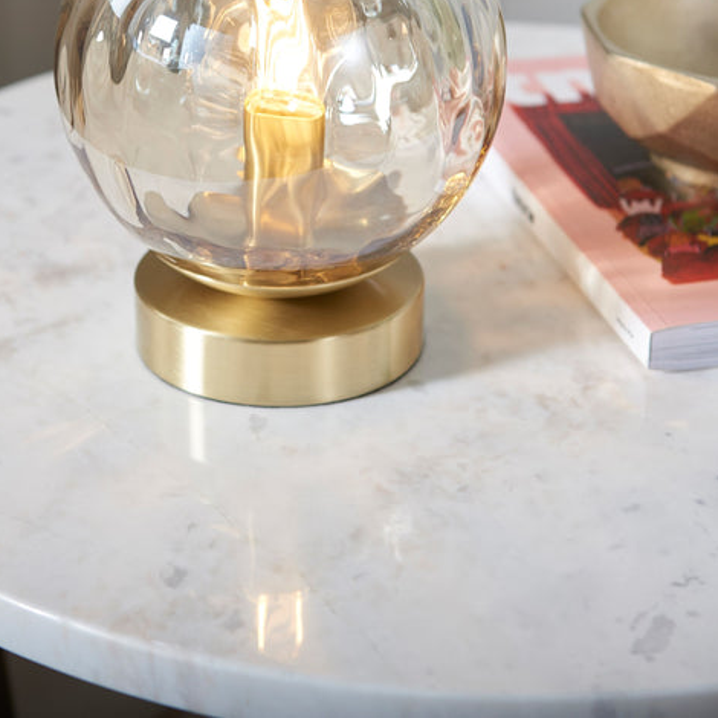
- Not the pixel distance, the real one: how far is the table lamp at (280,113) from the spot at (558,509) in centimetres? Answer in JSON.
- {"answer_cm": 16.7}
- How much distance separates the camera from the brass lamp base at (280,336) in centimetres? Answer in JSON.
- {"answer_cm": 76.9}
- What depth would a depth sensor at the camera report for the table lamp in centimetres? Answer in JSON.
- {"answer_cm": 75.6}
- Kindly provide the distance between the brass lamp base at (280,336) and the spot at (549,384). [centimetres] Answer in JSON.
- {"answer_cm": 10.4}
- From the spot at (289,100), how far is the spot at (682,292) in centimetres? Answer in JSON.
- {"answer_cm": 17.4}
- Tell me the distance from the viewpoint to the spot at (558,509). [centimetres] Answer in JSON.
- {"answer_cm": 72.0}
- Is the camera more than 100 cm away from the spot at (289,100)? Answer in JSON.
- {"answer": false}
